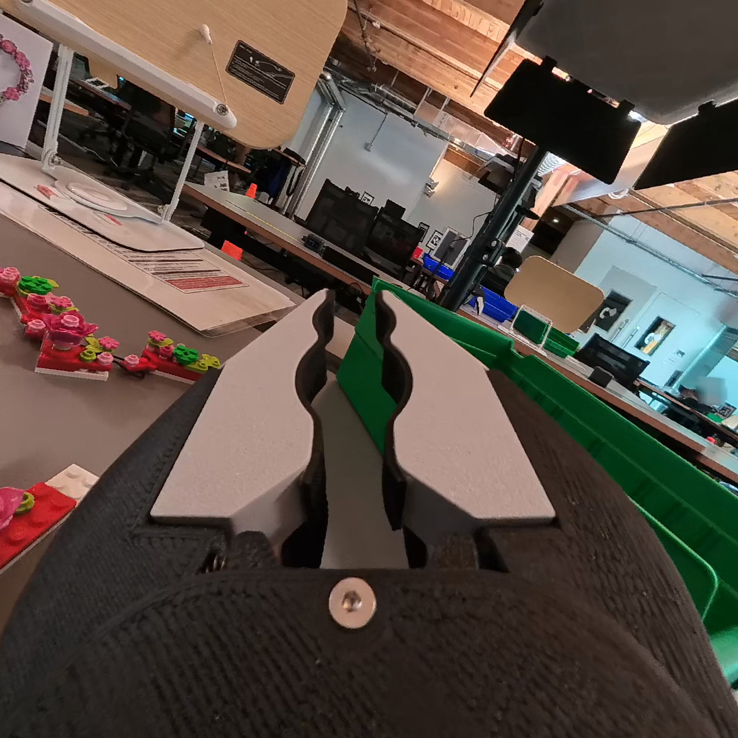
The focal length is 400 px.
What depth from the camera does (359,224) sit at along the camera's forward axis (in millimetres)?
2757

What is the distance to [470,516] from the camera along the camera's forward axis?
67mm

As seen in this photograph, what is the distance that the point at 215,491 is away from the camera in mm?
70

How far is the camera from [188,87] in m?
0.379

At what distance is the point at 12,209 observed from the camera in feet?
1.077

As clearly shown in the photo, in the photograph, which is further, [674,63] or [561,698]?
[674,63]

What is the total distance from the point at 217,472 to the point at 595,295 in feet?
6.004

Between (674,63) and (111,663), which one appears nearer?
(111,663)

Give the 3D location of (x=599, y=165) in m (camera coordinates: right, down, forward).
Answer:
(0.274, -0.246, 0.455)

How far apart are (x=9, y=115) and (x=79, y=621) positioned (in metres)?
0.682

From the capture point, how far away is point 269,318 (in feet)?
1.383

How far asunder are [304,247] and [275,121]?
4.166 feet

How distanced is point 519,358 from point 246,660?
17.31 inches

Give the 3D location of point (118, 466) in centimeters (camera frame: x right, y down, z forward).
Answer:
(-4.6, 1.7, 7.3)

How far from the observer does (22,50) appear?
1.400ft

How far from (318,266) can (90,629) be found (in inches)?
63.59

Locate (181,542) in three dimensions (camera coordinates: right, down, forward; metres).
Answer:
(-0.029, 0.026, 0.063)

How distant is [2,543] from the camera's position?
0.415 feet

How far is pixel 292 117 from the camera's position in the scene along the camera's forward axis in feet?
1.441

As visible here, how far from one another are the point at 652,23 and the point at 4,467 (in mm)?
526
